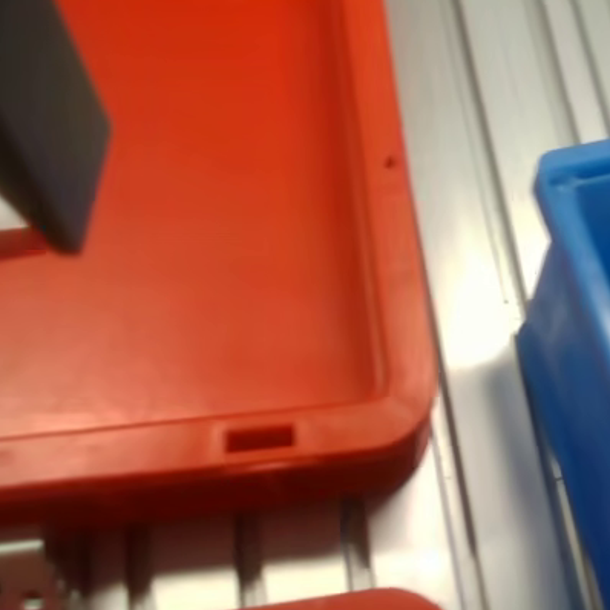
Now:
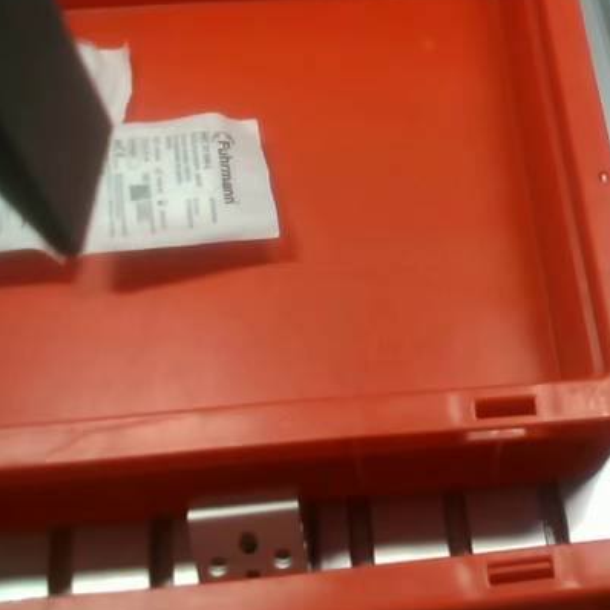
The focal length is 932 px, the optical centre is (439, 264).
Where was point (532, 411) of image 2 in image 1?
[291, 443]
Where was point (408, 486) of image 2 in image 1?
[186, 513]
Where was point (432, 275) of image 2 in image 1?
[235, 265]
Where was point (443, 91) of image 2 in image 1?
[257, 51]
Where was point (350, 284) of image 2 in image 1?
[140, 279]
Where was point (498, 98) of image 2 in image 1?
[319, 60]
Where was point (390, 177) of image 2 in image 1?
[192, 153]
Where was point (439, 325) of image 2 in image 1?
[239, 323]
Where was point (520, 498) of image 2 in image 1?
[319, 517]
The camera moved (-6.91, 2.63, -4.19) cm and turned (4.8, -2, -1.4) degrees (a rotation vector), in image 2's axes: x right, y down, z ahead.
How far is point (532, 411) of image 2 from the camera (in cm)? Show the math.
Match in image 1: (291, 443)
Lens distortion: small
Without the rotation = (291, 443) rotated by (-4.8, 2, 1.4) degrees = (316, 521)
Parallax in x = 316 - 532 = -216 px
Pixels from centre = 316 - 439 = -123 px
Depth = (focal length · move right - pixels from centre · move ahead) / parallax = (932 · (-6.91) - (-123) · (-4.19)) / (-216) = (-6440.12 - 515.37) / (-216) = -6955.49 / (-216) = 32.2 cm
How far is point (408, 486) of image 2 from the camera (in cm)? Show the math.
Match in image 1: (186, 513)
Lens distortion: small
Without the rotation = (186, 513) rotated by (-4.8, 2, 1.4) degrees = (207, 590)
Parallax in x = 207 - 408 = -201 px
Pixels from centre = 207 - 439 = -232 px
Depth = (focal length · move right - pixels from centre · move ahead) / parallax = (932 · (-6.91) - (-232) · (-4.19)) / (-201) = (-6440.12 - 972.08) / (-201) = -7412.2 / (-201) = 36.9 cm
